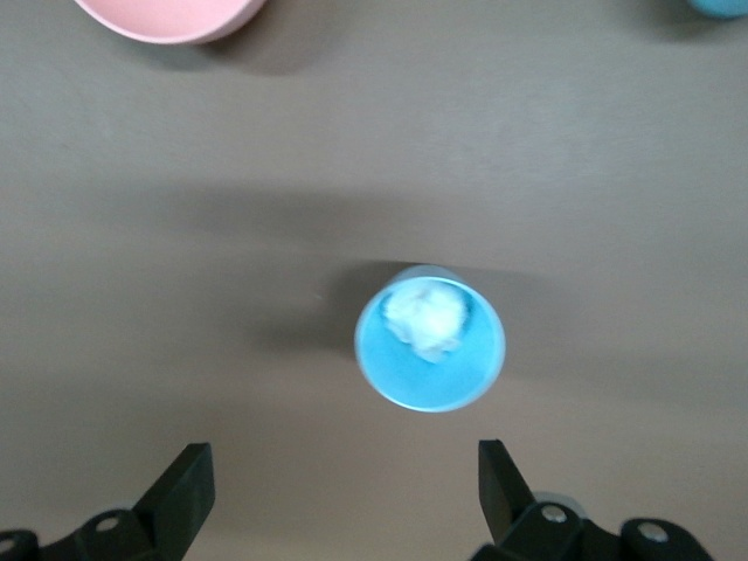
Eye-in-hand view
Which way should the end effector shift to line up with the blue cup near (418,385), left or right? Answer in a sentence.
To line up with the blue cup near (418,385), the gripper must shift right.
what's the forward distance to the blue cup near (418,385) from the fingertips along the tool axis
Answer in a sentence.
The remaining forward travel before the fingers are even with the blue cup near (418,385) is 10.7 cm.
